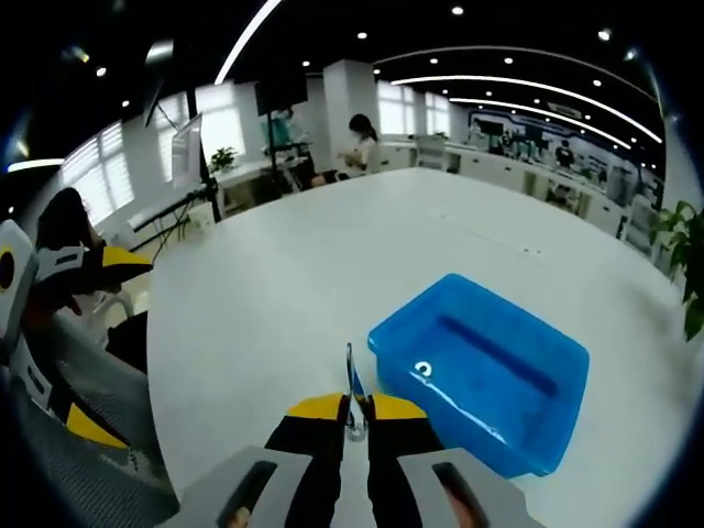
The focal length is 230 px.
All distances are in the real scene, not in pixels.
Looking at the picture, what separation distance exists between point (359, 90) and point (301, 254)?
13.841 feet

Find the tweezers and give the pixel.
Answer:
(352, 378)

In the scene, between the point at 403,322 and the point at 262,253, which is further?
the point at 262,253

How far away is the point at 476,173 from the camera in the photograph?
2.132 metres

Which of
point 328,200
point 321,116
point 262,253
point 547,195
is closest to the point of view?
point 262,253

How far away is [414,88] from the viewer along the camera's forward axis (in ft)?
13.717

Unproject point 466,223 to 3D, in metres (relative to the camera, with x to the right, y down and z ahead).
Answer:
(0.240, -0.123, 0.448)

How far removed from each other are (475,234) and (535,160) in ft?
17.085

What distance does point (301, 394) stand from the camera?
18.2 cm

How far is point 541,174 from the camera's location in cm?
168.6

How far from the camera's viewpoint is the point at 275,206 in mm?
639

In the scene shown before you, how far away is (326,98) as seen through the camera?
10.570 ft

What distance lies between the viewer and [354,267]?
13.21 inches

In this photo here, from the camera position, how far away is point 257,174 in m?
1.734

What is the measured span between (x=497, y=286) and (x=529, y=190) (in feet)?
9.268

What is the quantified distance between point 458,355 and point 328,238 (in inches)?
12.11

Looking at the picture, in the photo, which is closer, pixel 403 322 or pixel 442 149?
pixel 403 322

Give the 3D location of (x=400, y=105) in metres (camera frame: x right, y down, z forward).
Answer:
(1.095, -4.198, 4.301)
